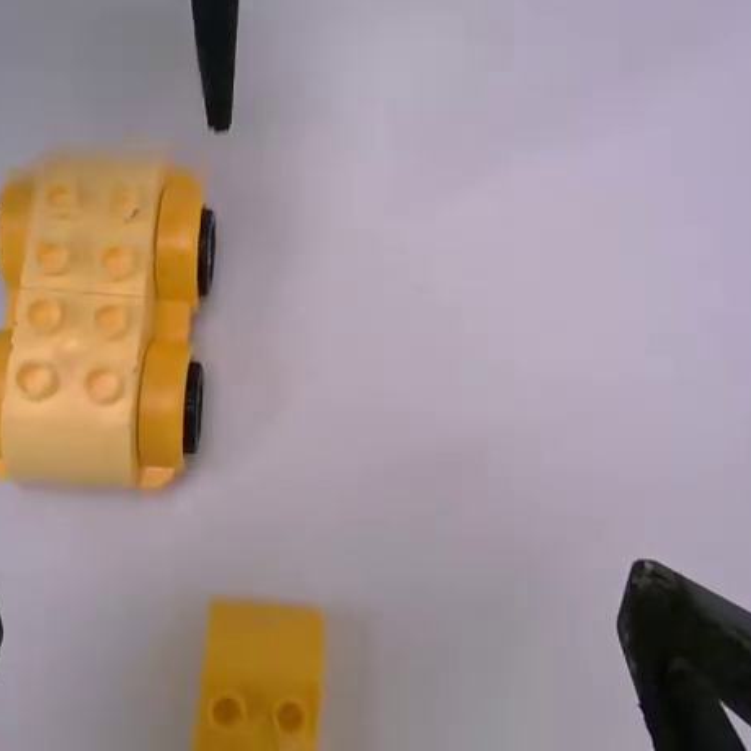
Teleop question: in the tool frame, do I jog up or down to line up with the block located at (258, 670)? Down.
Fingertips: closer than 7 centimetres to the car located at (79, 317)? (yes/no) No.
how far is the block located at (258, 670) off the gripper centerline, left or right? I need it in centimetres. 1.3 centimetres left.
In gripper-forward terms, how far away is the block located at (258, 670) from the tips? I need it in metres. About 0.042 metres.
